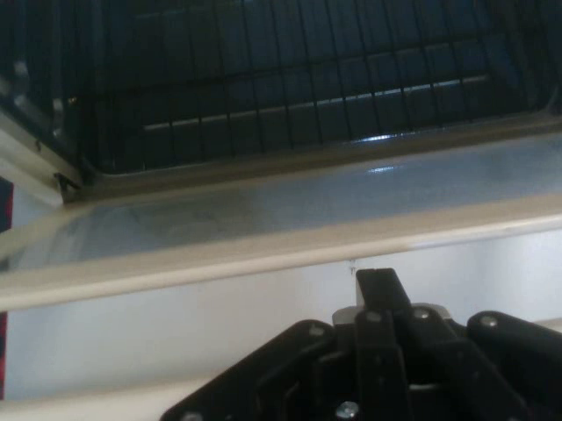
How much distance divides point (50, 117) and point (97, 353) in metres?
0.186

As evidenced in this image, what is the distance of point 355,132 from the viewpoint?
0.450 metres

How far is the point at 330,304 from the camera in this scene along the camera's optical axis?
1.396 feet

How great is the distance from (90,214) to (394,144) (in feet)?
0.834

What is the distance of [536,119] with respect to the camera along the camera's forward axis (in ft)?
1.451

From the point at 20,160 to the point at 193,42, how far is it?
0.194 meters

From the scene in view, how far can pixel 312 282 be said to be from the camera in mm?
430

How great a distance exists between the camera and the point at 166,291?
0.432 metres

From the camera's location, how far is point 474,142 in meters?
0.442

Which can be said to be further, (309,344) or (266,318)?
(266,318)

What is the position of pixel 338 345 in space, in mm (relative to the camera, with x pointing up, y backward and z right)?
(-33, -129, 14)

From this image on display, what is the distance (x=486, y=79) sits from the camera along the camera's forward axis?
456 millimetres

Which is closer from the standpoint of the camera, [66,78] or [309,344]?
[309,344]

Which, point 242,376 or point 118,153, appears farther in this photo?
point 118,153

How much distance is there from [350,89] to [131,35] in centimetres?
19.8

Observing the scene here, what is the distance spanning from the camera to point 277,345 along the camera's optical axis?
126 mm

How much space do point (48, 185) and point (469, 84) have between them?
0.346m

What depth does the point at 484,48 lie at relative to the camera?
18.21 inches

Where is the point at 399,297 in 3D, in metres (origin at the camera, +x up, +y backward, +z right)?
(-0.025, -0.149, 0.033)

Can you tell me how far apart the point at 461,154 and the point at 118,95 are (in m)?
0.293

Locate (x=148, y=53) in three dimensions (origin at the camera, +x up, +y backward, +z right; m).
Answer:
(0.137, -0.466, -0.116)
